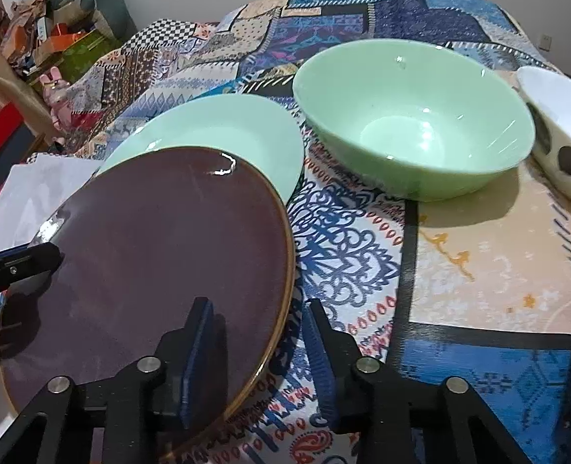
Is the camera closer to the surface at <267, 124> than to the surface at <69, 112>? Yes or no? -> Yes
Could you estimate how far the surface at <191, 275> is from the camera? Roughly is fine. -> 14 cm
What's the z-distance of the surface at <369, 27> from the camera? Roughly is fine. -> 46 cm
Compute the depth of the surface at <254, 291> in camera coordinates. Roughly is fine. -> 12 cm
